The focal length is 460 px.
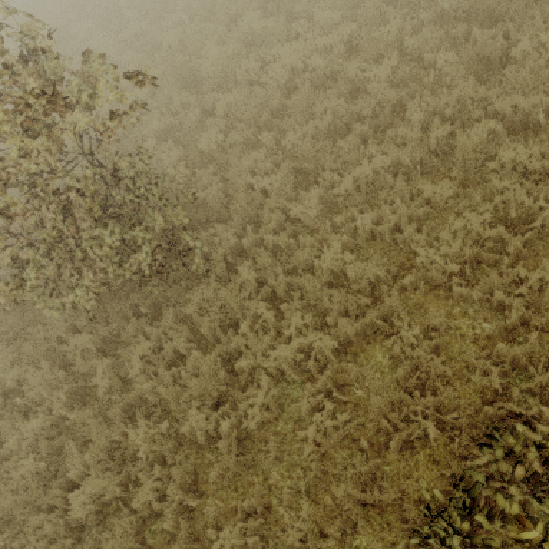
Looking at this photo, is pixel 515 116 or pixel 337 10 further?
pixel 337 10

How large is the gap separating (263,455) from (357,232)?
3324mm

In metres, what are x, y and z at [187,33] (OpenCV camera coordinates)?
(-2.13, -5.79, 11.55)

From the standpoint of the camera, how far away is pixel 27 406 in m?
7.34

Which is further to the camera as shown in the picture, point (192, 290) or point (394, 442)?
point (192, 290)

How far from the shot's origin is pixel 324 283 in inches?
242

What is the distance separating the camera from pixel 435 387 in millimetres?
4970

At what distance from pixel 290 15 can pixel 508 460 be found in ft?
34.2

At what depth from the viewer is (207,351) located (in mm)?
6543

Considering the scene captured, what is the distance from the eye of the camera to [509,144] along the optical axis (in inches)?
239

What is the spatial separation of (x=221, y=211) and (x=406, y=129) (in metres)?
3.17

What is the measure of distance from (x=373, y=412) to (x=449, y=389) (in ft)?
2.85

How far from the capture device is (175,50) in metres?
11.2

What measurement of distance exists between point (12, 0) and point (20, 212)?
20.4m

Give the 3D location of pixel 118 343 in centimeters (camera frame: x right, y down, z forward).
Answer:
(-252, 113, 732)

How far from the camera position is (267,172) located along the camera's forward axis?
785 cm

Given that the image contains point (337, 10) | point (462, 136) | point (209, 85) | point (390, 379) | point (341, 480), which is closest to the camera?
point (341, 480)

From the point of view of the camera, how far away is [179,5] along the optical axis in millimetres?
12091

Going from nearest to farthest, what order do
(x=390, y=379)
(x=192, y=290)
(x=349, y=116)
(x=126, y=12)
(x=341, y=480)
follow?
(x=341, y=480), (x=390, y=379), (x=192, y=290), (x=349, y=116), (x=126, y=12)

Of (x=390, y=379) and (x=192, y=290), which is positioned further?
(x=192, y=290)

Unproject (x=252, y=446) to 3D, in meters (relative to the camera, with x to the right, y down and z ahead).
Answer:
(-0.27, 2.13, 5.50)

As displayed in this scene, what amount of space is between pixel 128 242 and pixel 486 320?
4709 millimetres

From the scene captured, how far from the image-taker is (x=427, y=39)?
7804 mm
